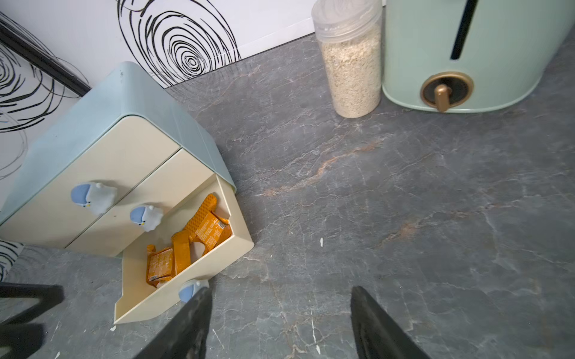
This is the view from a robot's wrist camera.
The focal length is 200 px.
Question: What advance is still needed to bring the fingertips level with the bottom drawer at (144,302)? In cm, please. Roughly is fine.
Answer: 8

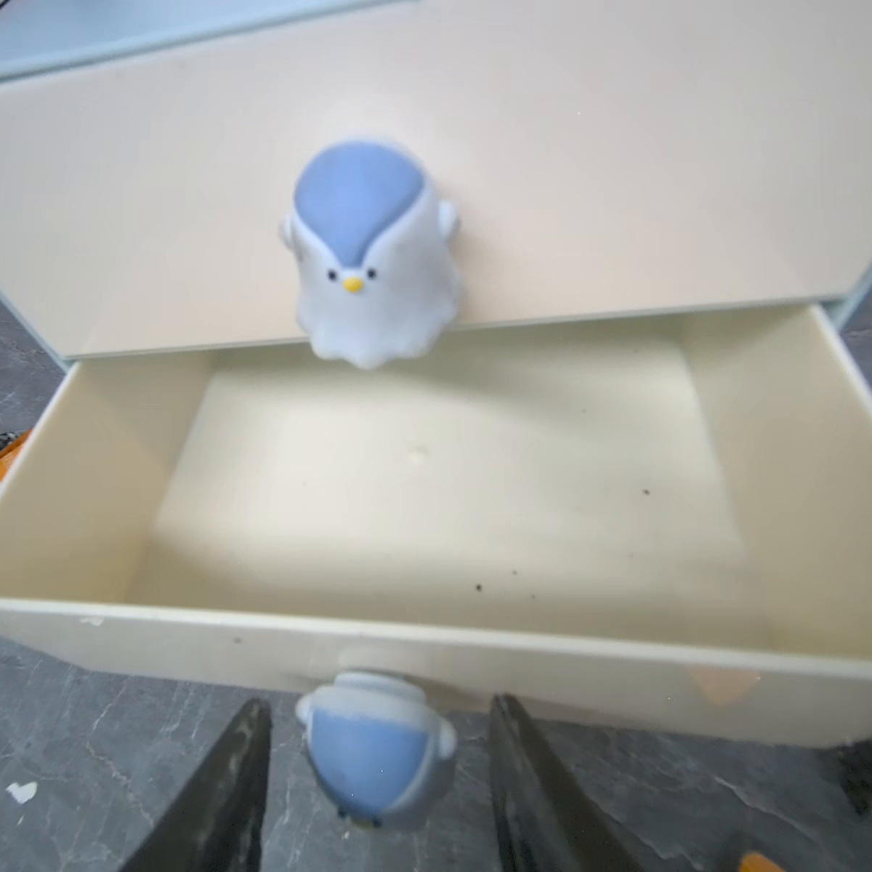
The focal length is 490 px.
Question: What advance is still needed to bring the fingertips level with the drawer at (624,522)? In cm, please. Roughly is fine.
Answer: 4

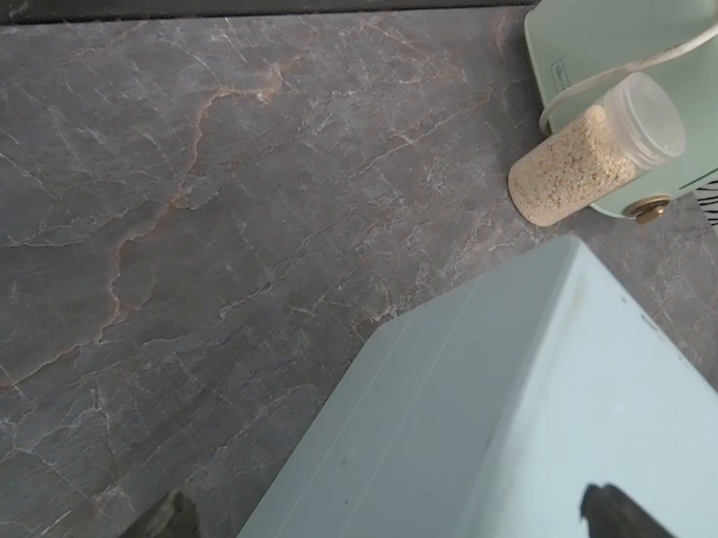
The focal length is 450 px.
Question: What advance is still needed to bring the fingertips level with the glossy mint-green toaster? In cm, please. Roughly is fine.
Answer: 35

